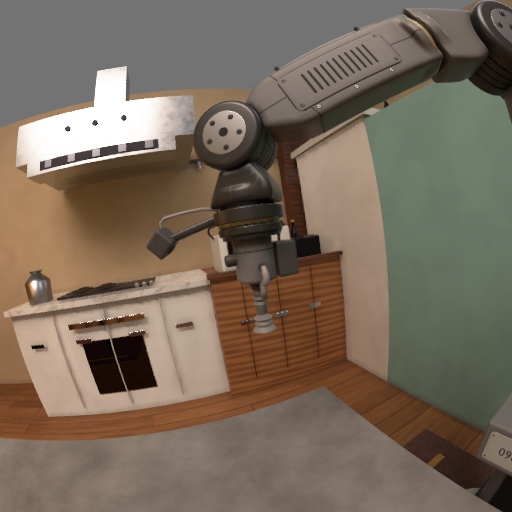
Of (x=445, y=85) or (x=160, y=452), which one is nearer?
(x=160, y=452)

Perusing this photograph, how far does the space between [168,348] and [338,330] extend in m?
1.307

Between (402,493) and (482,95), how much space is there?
133.6 centimetres

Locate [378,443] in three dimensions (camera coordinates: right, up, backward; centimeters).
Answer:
(20.7, -31.7, -33.1)

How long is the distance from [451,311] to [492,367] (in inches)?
14.75

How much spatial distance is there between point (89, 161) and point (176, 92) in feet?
4.986

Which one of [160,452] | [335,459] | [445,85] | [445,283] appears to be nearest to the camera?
[335,459]

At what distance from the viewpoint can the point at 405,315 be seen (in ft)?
4.527

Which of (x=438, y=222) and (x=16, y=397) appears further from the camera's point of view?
(x=16, y=397)

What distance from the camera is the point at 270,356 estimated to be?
1806 mm

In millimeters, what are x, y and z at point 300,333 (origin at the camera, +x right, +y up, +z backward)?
(330, -575, -1876)

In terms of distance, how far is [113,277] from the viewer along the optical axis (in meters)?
2.144

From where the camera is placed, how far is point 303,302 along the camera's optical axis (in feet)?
6.144

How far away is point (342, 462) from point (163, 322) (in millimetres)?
1552

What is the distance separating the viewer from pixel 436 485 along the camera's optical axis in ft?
0.664

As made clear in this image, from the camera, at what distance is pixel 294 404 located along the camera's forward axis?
1.645 feet

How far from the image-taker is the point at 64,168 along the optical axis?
1185 millimetres

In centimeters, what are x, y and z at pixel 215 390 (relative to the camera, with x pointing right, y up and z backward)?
(-30.4, -101.1, -178.5)

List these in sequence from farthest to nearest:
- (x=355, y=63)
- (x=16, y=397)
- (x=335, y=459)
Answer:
(x=16, y=397)
(x=335, y=459)
(x=355, y=63)

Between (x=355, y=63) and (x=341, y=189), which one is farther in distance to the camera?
(x=341, y=189)

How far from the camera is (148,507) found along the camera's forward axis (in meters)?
0.240

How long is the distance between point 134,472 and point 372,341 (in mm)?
1755

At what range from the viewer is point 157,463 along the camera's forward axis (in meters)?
0.343
